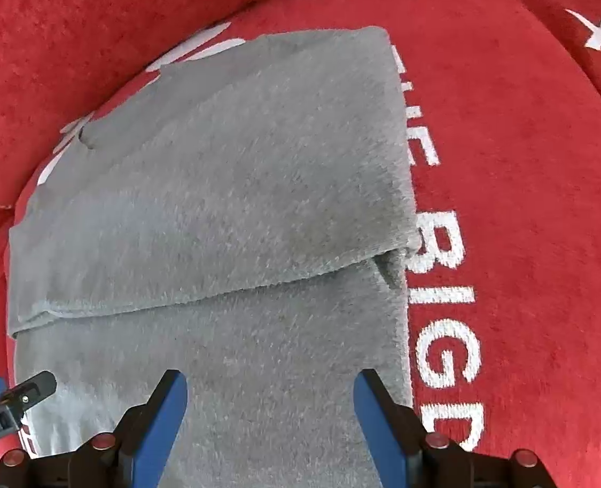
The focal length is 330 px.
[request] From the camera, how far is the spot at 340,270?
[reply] 158 millimetres
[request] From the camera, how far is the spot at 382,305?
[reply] 146 millimetres
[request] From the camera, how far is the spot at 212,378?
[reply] 175 millimetres
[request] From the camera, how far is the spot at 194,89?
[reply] 236 millimetres
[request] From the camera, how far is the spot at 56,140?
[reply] 336 millimetres
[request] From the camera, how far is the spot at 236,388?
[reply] 168 millimetres
